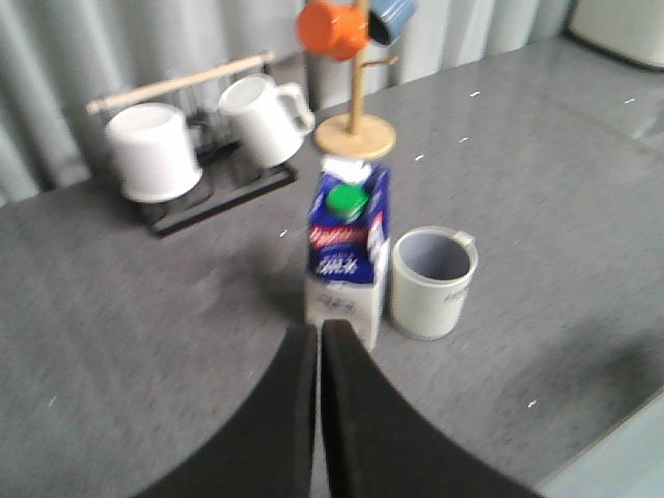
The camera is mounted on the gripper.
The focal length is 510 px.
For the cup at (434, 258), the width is 7.8 centimeters.
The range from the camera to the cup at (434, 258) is 56.8 centimeters.
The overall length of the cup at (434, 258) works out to 12.1 centimeters.
